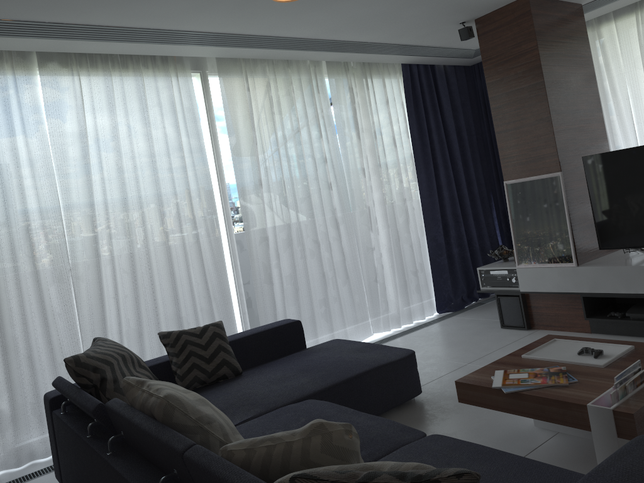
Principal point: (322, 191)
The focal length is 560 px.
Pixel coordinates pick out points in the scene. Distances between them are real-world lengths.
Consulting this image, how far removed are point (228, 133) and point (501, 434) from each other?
2880mm

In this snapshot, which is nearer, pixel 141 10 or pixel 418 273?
pixel 141 10

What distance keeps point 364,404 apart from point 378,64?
346cm

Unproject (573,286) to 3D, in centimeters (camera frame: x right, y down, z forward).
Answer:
(185, 69, 407)

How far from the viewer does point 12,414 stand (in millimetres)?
3344

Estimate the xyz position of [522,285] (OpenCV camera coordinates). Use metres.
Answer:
(1.60, 0.75, 4.42)

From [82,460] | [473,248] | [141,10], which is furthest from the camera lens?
[473,248]

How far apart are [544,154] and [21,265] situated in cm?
372

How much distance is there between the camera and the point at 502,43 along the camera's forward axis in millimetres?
4371

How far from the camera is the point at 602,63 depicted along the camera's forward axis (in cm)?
526

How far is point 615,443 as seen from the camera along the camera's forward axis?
1998 mm

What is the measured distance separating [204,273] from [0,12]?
7.00ft

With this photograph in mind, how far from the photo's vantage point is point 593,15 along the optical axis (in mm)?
5049

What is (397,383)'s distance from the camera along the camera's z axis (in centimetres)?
323

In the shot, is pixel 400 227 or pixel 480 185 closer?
pixel 400 227

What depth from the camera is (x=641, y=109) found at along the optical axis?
16.5ft

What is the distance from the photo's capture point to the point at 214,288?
4254 millimetres

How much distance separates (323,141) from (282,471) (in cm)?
361

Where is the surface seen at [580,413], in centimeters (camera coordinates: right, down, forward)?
(98, 84, 210)

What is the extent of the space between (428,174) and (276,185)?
1819 millimetres

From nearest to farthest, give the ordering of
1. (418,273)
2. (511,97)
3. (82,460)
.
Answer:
(82,460), (511,97), (418,273)

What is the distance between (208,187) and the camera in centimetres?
430

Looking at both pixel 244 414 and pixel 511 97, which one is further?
pixel 511 97
